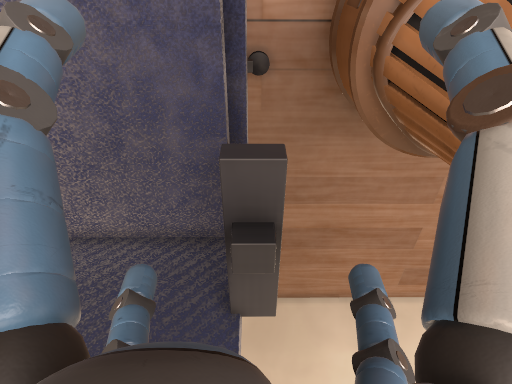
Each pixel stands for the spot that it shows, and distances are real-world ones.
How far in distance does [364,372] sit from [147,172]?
0.452m

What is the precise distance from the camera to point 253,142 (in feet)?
3.794

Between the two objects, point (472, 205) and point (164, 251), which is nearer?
point (472, 205)

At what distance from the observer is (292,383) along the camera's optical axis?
4.493 ft

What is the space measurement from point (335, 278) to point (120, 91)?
1474mm

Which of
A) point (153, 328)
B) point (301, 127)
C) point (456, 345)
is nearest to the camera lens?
point (456, 345)

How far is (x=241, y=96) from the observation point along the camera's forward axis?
479 millimetres

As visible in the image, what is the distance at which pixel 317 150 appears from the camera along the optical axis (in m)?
1.179

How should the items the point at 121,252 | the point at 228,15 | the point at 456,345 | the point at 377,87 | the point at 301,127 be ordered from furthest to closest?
1. the point at 301,127
2. the point at 377,87
3. the point at 121,252
4. the point at 228,15
5. the point at 456,345

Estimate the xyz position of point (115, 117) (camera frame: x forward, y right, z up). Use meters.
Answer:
(0.455, -0.208, 0.110)

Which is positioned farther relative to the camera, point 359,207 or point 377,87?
point 359,207

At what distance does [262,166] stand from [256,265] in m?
0.116

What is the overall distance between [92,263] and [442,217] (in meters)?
0.594

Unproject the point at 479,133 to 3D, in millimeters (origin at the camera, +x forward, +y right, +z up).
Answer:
(69, 50, 13)

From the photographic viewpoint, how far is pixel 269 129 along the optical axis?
3.694 feet

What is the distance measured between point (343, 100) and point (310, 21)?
0.279 metres

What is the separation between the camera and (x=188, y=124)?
18.21 inches

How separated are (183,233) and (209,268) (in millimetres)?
98

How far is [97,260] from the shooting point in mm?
551

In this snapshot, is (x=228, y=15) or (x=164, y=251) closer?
(x=228, y=15)

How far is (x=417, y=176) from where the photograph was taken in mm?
1253

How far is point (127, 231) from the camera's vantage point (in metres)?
0.590

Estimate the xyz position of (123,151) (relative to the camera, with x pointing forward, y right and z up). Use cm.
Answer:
(48.9, -21.1, 6.4)
